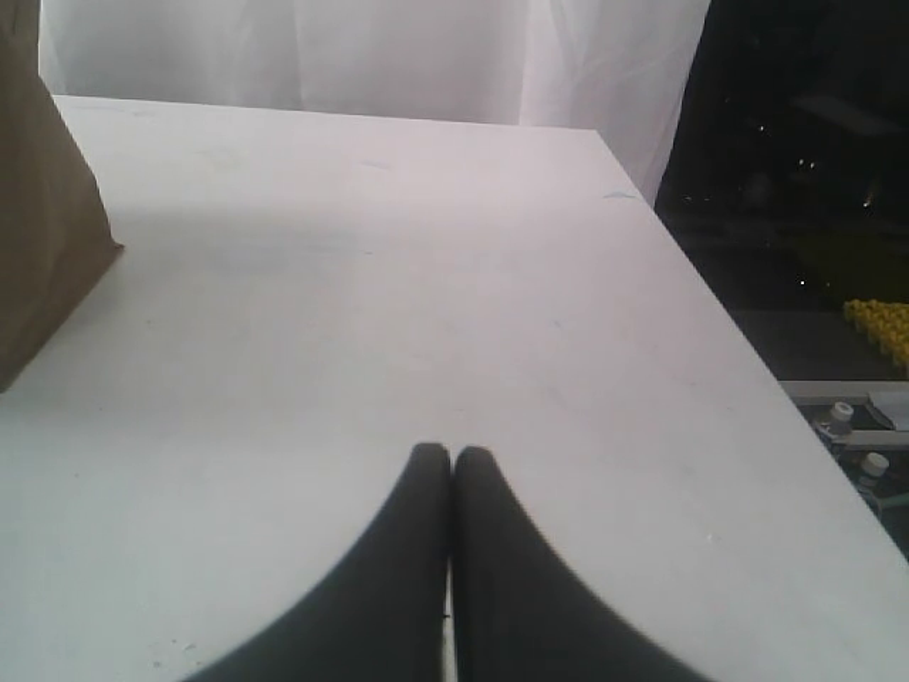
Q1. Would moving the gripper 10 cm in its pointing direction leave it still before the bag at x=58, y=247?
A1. yes

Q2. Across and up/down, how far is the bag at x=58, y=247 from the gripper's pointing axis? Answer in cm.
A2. left: 21.7; down: 3.4

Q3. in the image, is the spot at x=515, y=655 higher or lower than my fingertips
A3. lower

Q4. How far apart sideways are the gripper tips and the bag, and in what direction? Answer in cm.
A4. left: 21.7

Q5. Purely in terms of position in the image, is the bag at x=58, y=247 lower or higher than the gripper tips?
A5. higher

